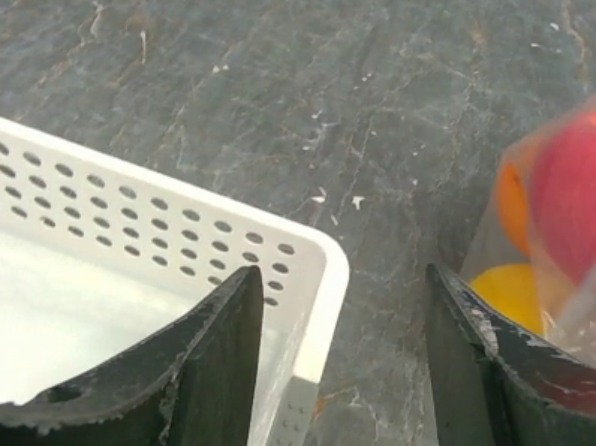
The side offset from the fingertips to the white perforated basket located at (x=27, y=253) works out to 6 inches to the left.
The axial distance from the jaws to the white perforated basket is 4 inches.
